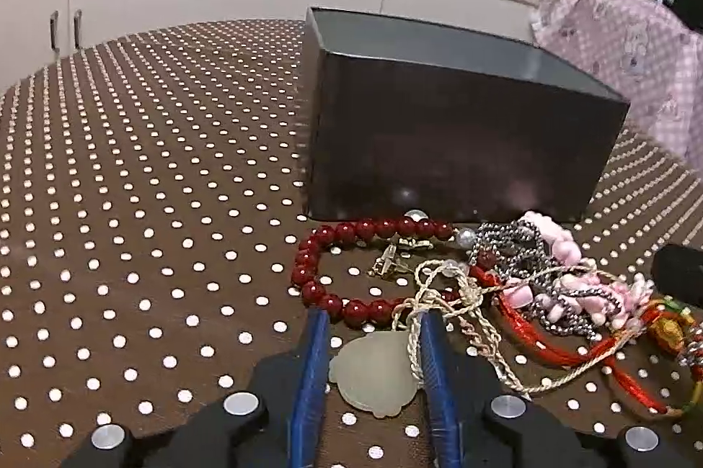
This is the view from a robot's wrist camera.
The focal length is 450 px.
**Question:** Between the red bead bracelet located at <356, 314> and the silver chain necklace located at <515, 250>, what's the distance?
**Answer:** 2.9 in

